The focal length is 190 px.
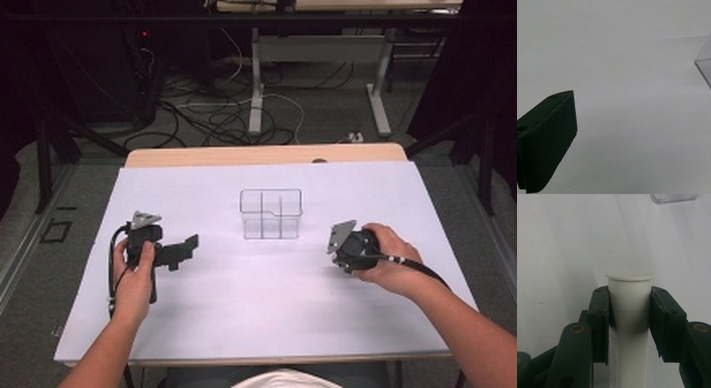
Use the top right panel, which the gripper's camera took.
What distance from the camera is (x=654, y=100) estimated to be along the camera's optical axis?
202 millimetres

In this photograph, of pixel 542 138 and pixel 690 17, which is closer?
pixel 542 138

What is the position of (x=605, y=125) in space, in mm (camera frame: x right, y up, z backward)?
(-7, -27, -182)

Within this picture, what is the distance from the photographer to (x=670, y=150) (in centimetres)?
17.0

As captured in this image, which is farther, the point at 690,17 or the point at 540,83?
the point at 690,17

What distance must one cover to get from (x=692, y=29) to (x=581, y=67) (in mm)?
191

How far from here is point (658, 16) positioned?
29.6 centimetres

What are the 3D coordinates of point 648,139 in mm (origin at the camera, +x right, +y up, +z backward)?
(34, -41, -175)

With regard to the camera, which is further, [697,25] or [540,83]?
[697,25]

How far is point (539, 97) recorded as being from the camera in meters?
0.20

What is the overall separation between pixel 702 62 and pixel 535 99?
8.04 inches

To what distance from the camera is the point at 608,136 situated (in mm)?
175

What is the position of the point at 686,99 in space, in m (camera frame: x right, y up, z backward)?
(0.084, -0.003, -0.205)

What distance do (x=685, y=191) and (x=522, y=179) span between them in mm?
133

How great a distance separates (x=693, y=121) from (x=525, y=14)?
25.6cm

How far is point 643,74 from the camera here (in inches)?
8.74

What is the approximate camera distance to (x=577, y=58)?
0.23 metres

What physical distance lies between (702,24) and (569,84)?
0.800 feet

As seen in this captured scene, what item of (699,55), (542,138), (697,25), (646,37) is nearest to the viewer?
(542,138)

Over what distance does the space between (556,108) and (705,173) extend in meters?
0.15

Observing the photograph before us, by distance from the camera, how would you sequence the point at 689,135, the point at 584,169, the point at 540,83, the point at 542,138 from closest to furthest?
the point at 542,138 < the point at 584,169 < the point at 689,135 < the point at 540,83

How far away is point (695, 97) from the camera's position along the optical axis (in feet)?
0.68

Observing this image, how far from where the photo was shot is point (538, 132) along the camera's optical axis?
7.0 centimetres
